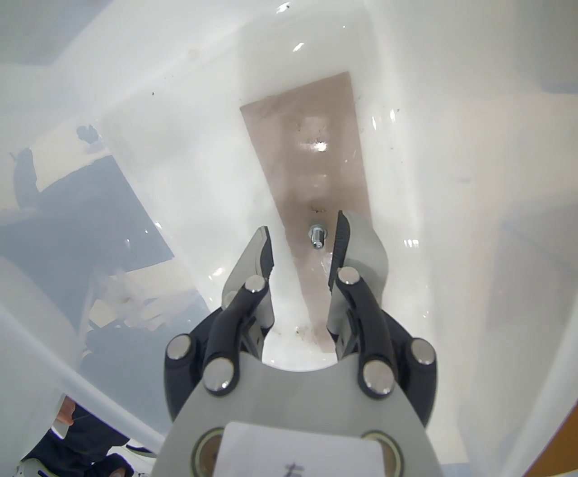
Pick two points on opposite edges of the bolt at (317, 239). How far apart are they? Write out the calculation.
Physical size ≈ 1.7 cm
Opposite edges: (317, 224), (317, 249)
Size in the image = 249 - 224 = 25 px
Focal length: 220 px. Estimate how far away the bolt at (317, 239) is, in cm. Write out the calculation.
Distance = focal length × physical size / size in the image = 220 × 1.7 / 25 = 15.0 cm
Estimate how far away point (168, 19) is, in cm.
10.1
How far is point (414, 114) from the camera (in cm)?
11.1
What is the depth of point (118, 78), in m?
0.12
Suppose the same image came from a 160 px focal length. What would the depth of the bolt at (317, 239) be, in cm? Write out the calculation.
Distance = focal length × physical size / size in the image = 160 × 1.7 / 25 = 10.9 cm
